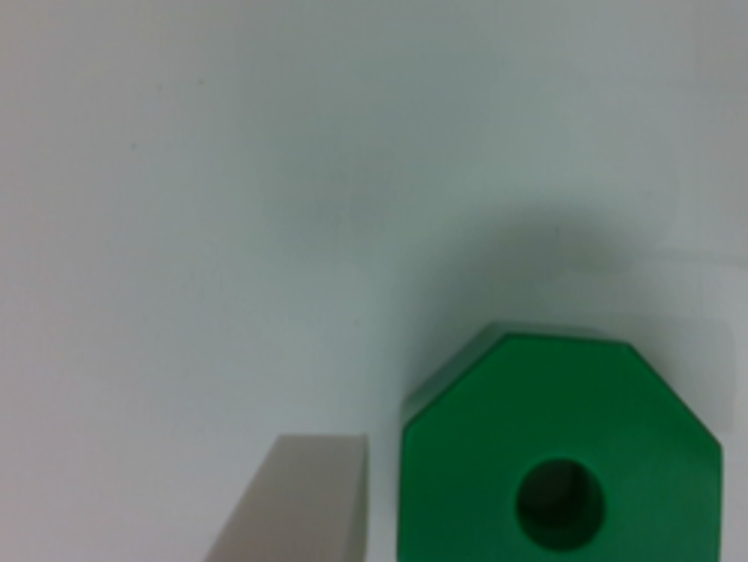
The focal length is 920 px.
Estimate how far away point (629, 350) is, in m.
0.172
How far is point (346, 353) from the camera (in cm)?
19.9
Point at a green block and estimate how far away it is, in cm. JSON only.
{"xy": [551, 494], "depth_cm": 19.8}
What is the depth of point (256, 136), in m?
0.201
